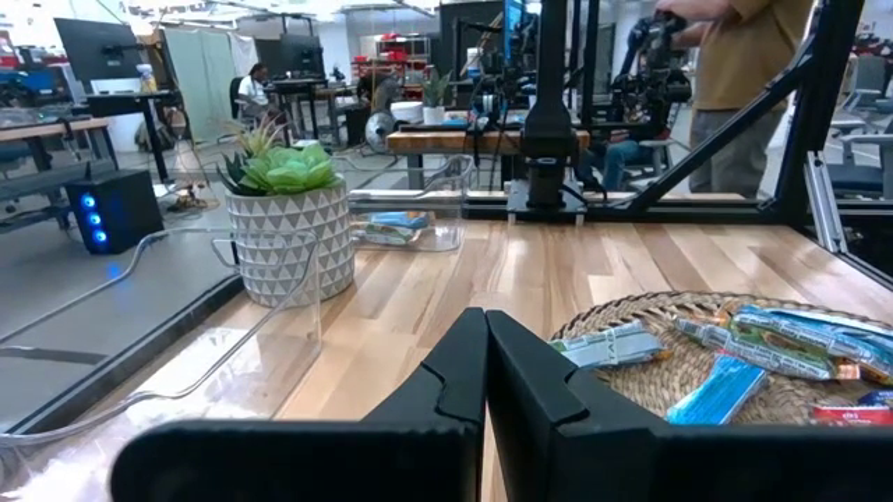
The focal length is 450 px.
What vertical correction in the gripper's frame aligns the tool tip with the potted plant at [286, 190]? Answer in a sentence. The gripper's vertical error to the potted plant at [286, 190], expressed in its own frame, is 1.6 in down.
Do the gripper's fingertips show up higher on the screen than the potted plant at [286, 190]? No.
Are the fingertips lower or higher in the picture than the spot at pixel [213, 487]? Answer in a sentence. In the picture, the fingertips appear higher than the spot at pixel [213, 487].
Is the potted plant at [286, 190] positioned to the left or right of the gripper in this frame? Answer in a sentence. The lateral correction needed for the potted plant at [286, 190] is to the left.
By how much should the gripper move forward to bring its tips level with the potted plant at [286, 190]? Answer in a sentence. The forward offset of the potted plant at [286, 190] from the gripper's fingertips along the tool axis is 14.2 in.
